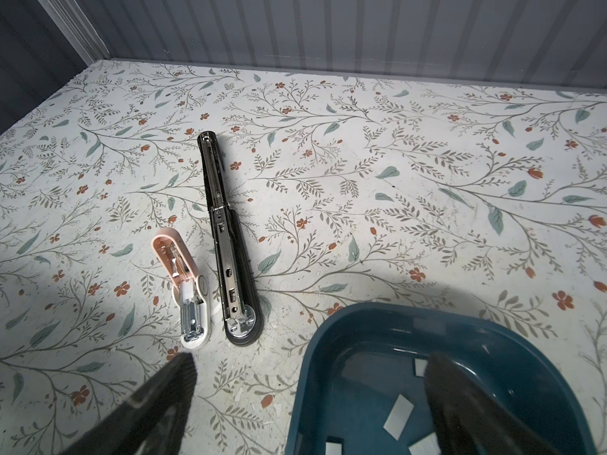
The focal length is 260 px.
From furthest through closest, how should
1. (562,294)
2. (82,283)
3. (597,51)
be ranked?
(597,51) > (82,283) > (562,294)

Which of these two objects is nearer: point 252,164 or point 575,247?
point 575,247

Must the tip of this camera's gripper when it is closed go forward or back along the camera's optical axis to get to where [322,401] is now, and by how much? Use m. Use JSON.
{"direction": "forward", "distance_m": 0.114}

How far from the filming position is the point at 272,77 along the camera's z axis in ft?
1.601

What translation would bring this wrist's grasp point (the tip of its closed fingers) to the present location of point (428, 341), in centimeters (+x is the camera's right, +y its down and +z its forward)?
(10.1, 3.9, 11.2)

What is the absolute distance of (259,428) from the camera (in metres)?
0.216

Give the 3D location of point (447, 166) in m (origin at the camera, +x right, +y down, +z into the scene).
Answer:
(0.188, -0.075, 0.326)

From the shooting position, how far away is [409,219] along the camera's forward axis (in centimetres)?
29.5

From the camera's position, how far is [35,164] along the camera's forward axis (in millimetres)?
443

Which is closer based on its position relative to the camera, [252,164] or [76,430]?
[76,430]

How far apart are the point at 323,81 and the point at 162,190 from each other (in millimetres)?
322

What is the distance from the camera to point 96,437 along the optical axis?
0.206 feet

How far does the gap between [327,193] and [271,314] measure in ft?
0.510

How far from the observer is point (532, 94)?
37.1 cm

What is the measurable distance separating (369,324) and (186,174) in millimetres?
322

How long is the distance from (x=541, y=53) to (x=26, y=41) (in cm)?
97.5

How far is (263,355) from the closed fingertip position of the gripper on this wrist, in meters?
0.167

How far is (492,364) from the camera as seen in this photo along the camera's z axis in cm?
19.1

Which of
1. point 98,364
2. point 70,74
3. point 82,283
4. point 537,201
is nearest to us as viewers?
point 98,364

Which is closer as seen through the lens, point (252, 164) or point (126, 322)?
point (126, 322)

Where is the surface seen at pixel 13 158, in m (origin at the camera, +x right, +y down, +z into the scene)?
(-0.509, -0.115, 0.460)

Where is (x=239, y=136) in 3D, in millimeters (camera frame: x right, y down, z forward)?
(-103, -138, 412)

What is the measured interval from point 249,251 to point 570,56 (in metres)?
0.543

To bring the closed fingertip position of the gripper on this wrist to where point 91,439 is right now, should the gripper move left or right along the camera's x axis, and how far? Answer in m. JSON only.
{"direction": "left", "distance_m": 0.051}

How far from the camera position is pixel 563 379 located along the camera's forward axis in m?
0.150

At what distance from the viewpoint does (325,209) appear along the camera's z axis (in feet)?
1.045

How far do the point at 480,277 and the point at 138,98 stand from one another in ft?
2.083
